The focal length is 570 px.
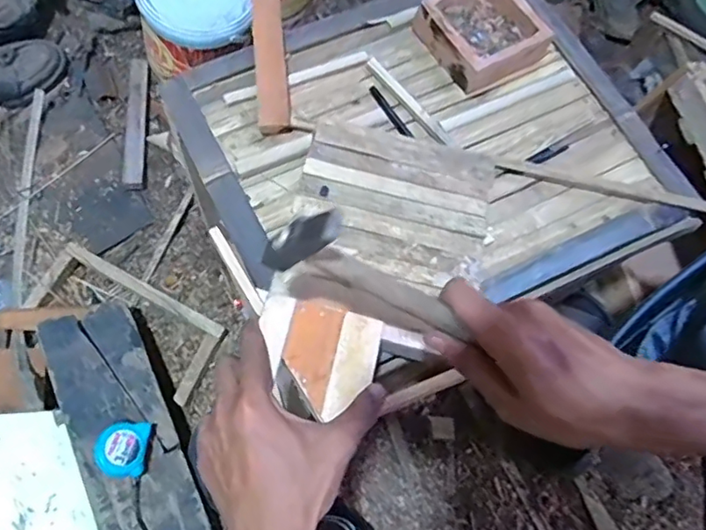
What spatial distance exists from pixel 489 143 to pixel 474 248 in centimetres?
13.6

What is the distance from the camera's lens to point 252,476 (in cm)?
33.2

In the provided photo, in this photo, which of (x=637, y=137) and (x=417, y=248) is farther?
(x=637, y=137)

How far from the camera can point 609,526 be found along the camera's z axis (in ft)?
2.584

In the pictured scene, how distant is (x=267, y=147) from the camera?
51.9 centimetres

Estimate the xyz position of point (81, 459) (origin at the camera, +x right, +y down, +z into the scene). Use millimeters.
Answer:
(-319, 227, 632)

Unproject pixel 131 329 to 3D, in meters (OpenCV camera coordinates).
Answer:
(-0.289, 0.084, 0.705)

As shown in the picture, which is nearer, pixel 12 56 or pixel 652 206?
pixel 652 206

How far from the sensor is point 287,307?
414mm

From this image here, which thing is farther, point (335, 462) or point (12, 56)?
point (12, 56)

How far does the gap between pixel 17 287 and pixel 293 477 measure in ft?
2.047

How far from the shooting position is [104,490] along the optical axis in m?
0.625

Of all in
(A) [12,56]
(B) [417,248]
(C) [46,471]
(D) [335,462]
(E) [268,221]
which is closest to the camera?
(D) [335,462]

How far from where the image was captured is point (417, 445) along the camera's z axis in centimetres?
78.2

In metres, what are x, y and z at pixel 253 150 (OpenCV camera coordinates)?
(-0.095, -0.107, 0.519)

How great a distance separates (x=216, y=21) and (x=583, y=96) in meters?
0.501

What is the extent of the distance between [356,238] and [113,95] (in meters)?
0.688

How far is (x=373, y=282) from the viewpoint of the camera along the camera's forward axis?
319 millimetres

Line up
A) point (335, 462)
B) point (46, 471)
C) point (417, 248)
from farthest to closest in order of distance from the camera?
1. point (46, 471)
2. point (417, 248)
3. point (335, 462)

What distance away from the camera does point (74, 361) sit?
672 mm

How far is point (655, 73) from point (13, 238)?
1124 mm

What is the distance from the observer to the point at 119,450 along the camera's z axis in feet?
2.015

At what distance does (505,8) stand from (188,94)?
0.332 metres
